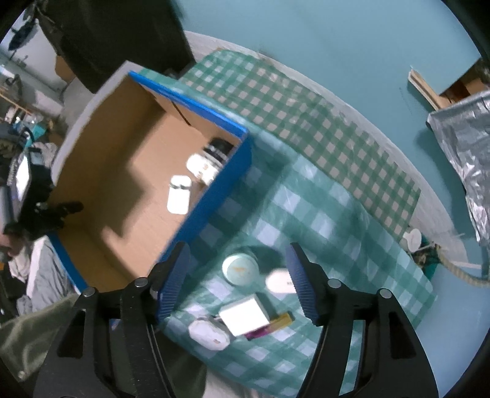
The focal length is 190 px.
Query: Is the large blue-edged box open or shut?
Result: open
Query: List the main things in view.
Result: cardboard box, checked cloth, white square box, small round and oval items, purple and yellow item, silver bag, black gripper
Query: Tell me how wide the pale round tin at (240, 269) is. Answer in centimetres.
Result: About 4.3cm.
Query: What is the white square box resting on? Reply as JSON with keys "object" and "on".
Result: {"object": "white square box", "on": "green checked cloth"}
